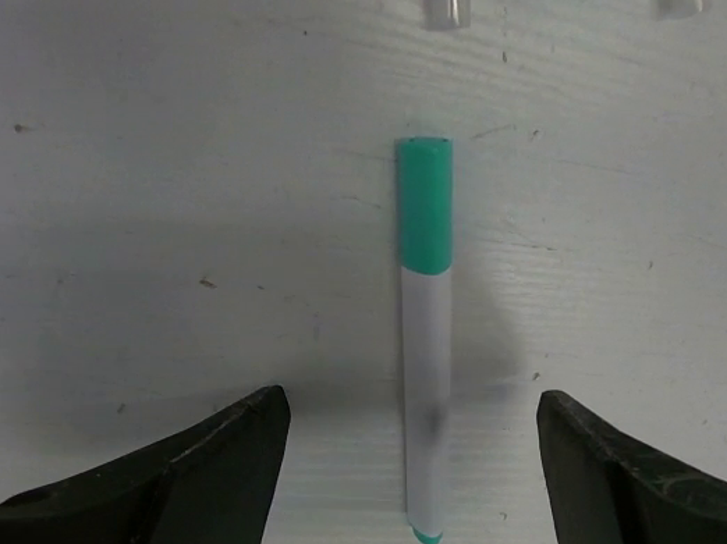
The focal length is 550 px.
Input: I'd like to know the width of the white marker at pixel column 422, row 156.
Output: 1.3 cm
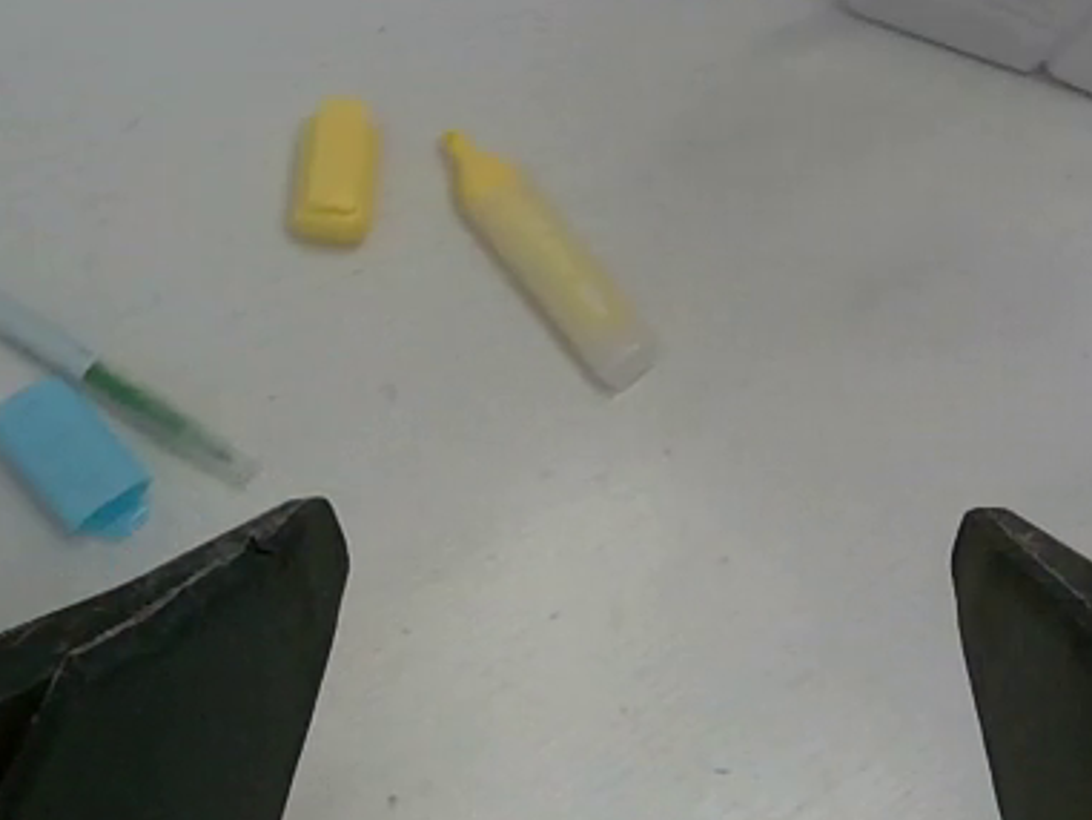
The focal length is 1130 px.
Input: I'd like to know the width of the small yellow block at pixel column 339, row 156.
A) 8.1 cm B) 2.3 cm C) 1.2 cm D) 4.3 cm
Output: B) 2.3 cm
